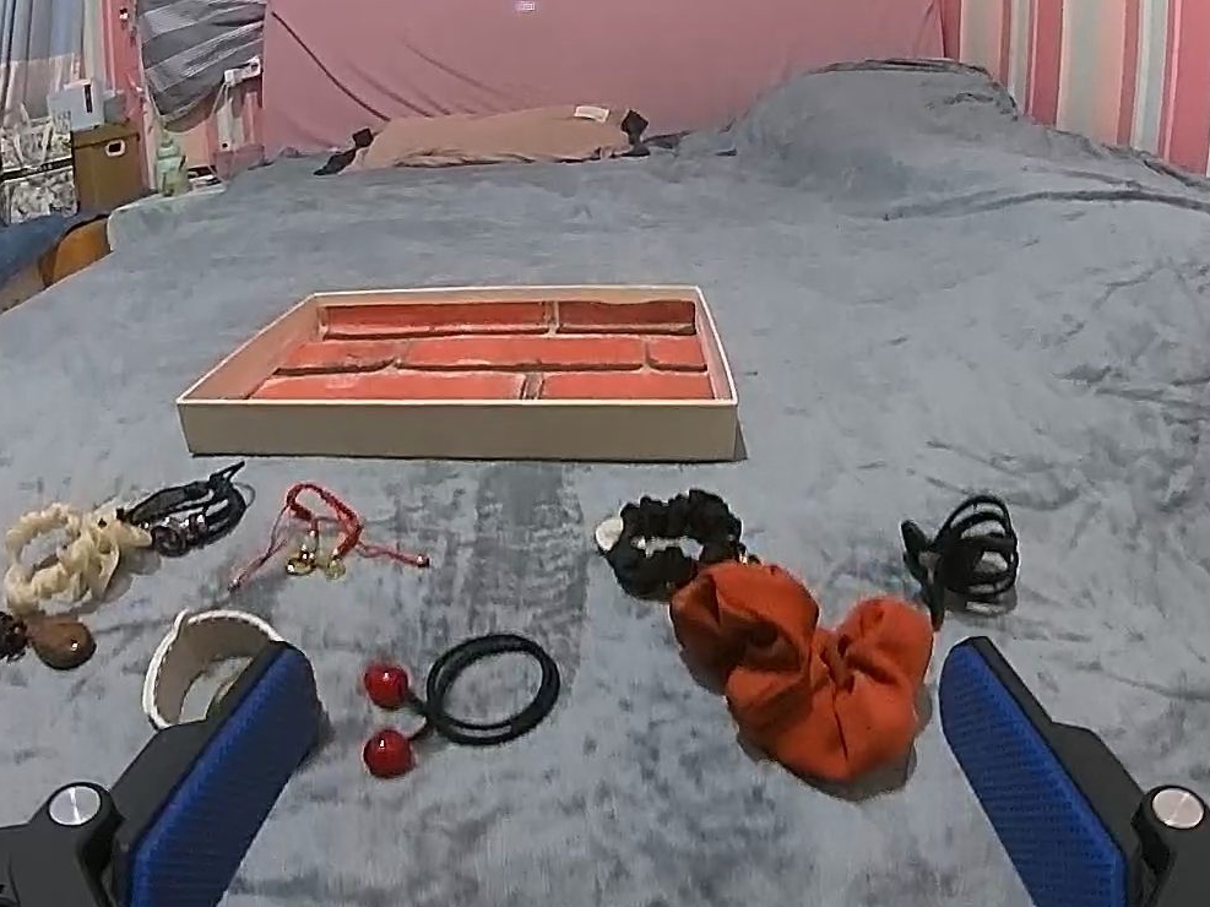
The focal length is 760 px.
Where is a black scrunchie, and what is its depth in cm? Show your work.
Location: (698, 515)
Opposite edges: (613, 569), (729, 507)
Apparent size = sqrt((729 - 613)^2 + (569 - 507)^2) = 132 px
Actual size ≈ 5.8 cm
Depth = focal length * actual size / apparent size = 760 * 5.8 / 132 = 33.4 cm
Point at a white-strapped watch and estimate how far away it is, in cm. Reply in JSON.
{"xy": [215, 637], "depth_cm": 26.3}
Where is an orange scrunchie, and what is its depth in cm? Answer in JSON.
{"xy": [828, 704], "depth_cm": 22.8}
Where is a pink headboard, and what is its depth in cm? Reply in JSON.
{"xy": [678, 39], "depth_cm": 190.7}
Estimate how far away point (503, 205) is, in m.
1.134
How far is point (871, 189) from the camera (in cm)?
107.7
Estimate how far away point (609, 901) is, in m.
0.186
